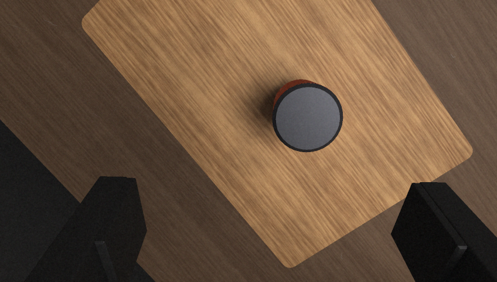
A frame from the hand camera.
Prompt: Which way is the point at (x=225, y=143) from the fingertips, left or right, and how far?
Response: 3.8 centimeters to the left.

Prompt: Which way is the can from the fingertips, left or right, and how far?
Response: 5.5 centimeters to the right.

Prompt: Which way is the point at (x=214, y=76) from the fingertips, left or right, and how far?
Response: 5.2 centimeters to the left.

